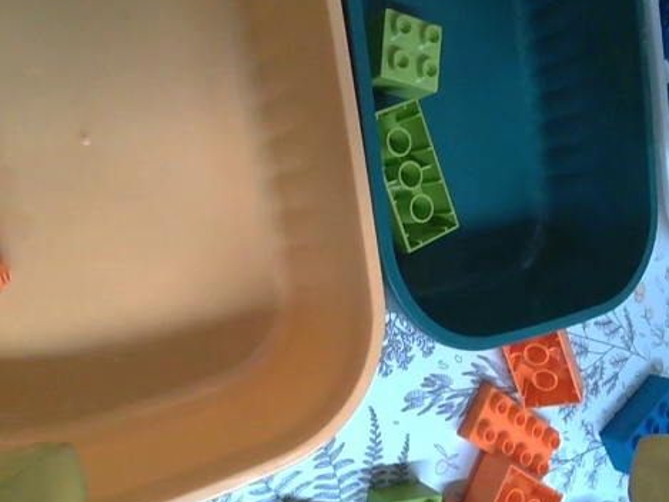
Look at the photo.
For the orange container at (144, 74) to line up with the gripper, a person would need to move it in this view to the right.
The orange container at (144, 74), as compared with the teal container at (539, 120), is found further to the left in the image.
